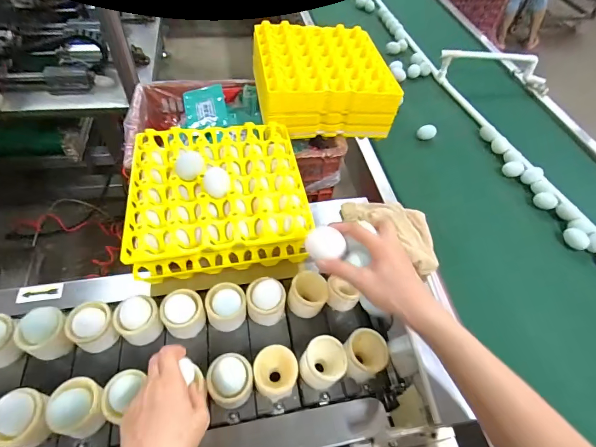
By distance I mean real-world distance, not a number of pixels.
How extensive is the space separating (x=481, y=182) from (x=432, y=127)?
0.218 metres

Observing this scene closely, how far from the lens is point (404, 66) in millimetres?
1302

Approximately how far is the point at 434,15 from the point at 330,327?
176.5 cm

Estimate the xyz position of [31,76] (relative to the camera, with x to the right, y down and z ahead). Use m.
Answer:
(-0.971, -0.535, 1.282)

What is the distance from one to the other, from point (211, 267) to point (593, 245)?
0.924 meters

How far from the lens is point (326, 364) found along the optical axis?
20.92 inches

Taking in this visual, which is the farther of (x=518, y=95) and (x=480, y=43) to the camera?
(x=480, y=43)

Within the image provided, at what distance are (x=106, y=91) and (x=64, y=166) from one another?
1.507 feet

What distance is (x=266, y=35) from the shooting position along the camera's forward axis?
0.830 meters

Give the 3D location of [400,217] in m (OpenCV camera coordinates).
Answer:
(0.169, -0.010, 0.580)

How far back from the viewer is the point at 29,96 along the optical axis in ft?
4.173

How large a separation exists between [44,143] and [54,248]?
504 millimetres

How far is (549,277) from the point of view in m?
0.821

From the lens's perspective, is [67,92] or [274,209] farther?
[67,92]

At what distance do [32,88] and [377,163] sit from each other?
1.262 metres

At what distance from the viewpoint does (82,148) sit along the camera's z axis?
147.9 centimetres

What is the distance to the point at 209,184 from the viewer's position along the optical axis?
1.918 feet

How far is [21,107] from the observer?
125.7cm

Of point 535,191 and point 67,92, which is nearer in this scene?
point 535,191

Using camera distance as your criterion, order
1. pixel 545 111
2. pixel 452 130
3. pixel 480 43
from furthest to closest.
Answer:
pixel 480 43, pixel 545 111, pixel 452 130

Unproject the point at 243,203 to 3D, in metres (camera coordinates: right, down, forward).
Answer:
(-0.092, -0.033, 0.594)

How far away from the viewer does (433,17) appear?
5.646ft

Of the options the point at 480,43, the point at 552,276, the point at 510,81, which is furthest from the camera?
the point at 480,43
